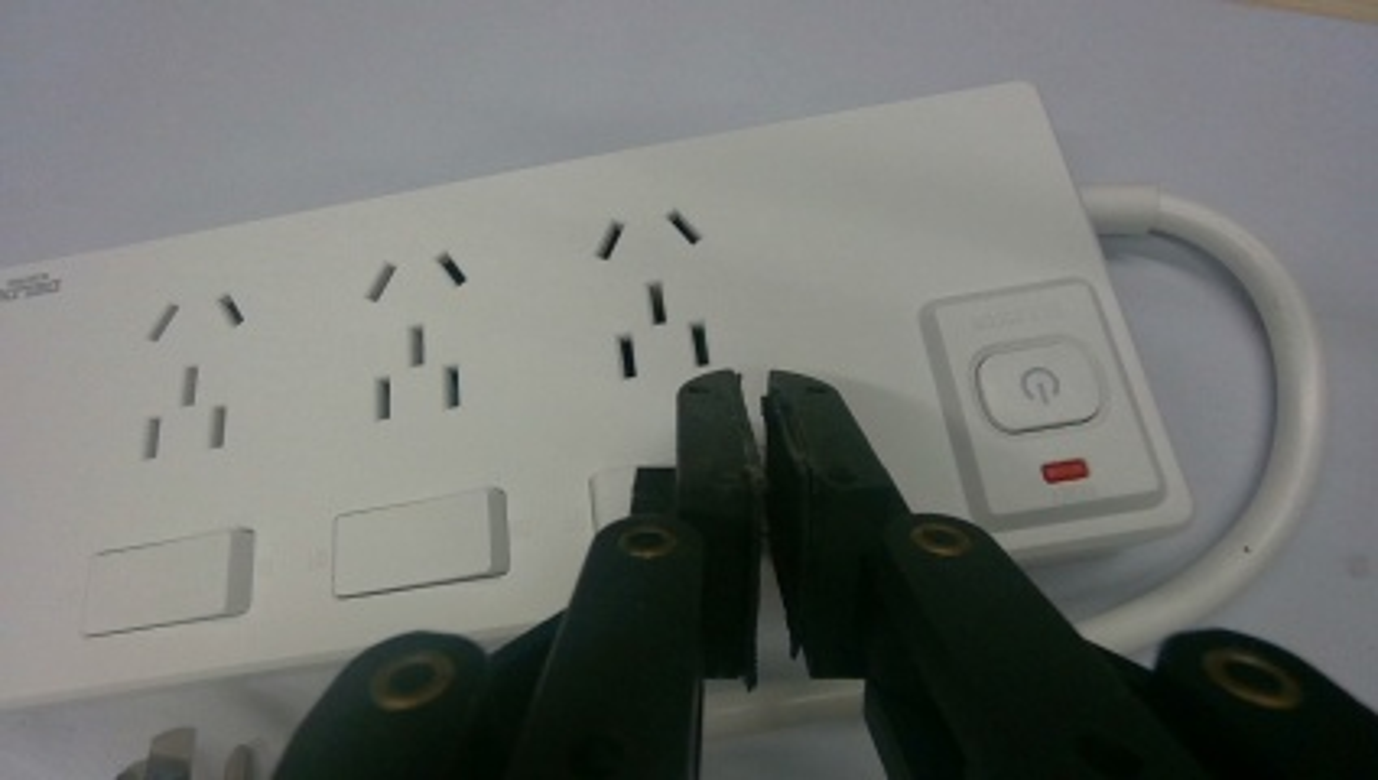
**Question:** Keeping the power button at x=1035, y=381 where it is, which way must the white power strip at x=336, y=398 be moved to reach it, right or left?
A) left
B) right
**Answer:** B)

**Question:** Robot gripper fingers open to 0.7 cm: is the power button at x=1035, y=381 narrow enough to fit between them?
A) No
B) Yes
**Answer:** A)

